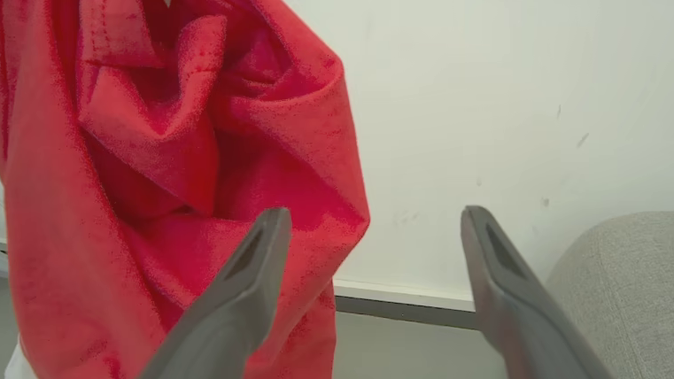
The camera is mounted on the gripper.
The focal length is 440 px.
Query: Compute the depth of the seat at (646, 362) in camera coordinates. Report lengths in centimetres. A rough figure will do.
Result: 25
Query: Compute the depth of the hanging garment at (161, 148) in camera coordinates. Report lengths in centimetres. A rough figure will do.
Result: 14
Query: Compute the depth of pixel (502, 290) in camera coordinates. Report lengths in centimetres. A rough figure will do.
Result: 8
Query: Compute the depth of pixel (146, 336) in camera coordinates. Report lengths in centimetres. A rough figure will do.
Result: 14
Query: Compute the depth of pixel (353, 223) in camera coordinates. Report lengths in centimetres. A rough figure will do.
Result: 15
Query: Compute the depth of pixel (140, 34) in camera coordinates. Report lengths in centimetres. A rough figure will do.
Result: 13
